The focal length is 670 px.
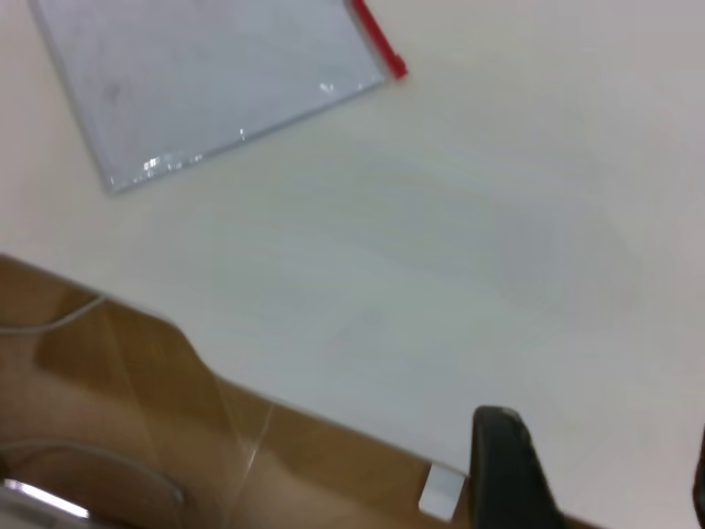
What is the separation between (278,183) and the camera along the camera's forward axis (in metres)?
0.488

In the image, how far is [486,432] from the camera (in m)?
0.113

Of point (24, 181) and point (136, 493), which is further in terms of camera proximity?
point (136, 493)

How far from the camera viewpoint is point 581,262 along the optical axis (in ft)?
1.567

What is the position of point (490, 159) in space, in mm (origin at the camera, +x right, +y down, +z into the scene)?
(107, -82, 499)

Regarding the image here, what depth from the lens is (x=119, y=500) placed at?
1.153 metres

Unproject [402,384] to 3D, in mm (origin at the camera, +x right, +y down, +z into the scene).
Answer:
(37, 76, 447)

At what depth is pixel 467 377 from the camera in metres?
0.451

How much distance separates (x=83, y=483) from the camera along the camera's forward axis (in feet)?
3.802

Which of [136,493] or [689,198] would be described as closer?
[689,198]

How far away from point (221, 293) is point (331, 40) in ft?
0.712

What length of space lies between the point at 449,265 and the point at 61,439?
95.3 cm

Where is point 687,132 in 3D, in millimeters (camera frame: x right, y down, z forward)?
(258, -104, 511)

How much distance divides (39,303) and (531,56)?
1038 mm

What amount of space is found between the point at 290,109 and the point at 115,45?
143 mm

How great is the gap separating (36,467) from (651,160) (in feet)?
3.577

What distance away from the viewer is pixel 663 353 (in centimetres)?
46.0

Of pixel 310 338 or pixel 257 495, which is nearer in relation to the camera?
pixel 310 338

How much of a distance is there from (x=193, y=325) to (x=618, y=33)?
398 mm

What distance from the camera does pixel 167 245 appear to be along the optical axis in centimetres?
47.1

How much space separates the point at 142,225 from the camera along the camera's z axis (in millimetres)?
475
